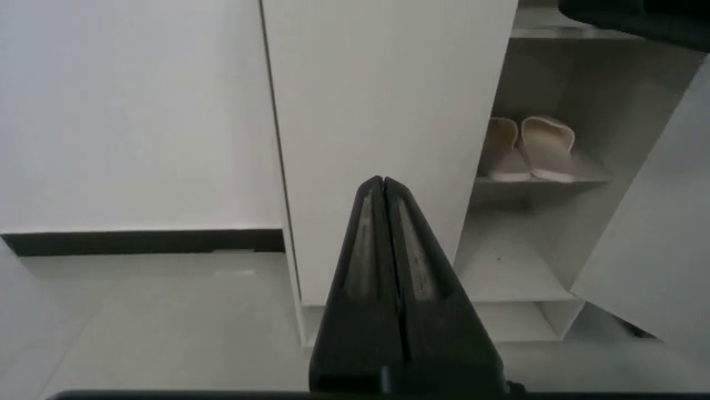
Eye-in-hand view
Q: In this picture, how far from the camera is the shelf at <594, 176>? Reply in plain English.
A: The camera's distance to the shelf at <594, 176> comes out to 516 millimeters.
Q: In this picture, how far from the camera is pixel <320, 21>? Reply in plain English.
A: The camera's distance to pixel <320, 21> comes out to 334 millimeters.
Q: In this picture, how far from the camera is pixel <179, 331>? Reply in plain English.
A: The camera's distance to pixel <179, 331> comes out to 672 millimeters.
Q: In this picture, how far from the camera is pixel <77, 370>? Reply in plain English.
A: The camera's distance to pixel <77, 370> comes out to 611 millimeters.
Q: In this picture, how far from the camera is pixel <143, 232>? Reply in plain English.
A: The camera's distance to pixel <143, 232> comes out to 783 millimeters.
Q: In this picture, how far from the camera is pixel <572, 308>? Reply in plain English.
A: The camera's distance to pixel <572, 308> comes out to 606 millimeters.
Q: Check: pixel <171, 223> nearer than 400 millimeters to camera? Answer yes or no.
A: no
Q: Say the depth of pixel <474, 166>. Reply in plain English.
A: Relative to the camera, pixel <474, 166> sits at a depth of 433 millimeters.
